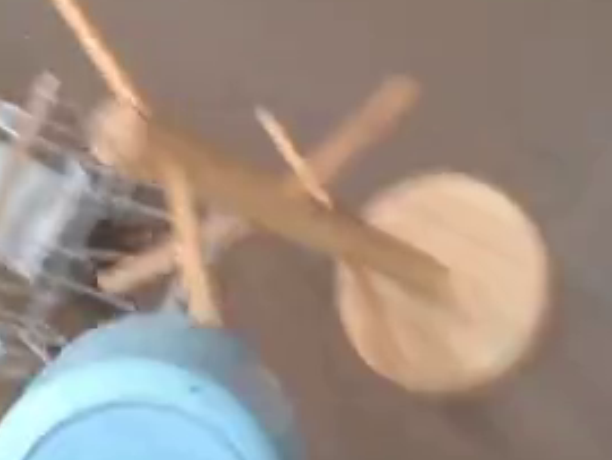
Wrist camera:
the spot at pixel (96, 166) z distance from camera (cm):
79.4
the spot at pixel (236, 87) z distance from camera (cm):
74.3
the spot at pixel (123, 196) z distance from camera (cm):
76.8
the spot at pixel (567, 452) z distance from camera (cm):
55.9
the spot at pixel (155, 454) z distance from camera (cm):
12.3
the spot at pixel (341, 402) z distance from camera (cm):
63.8
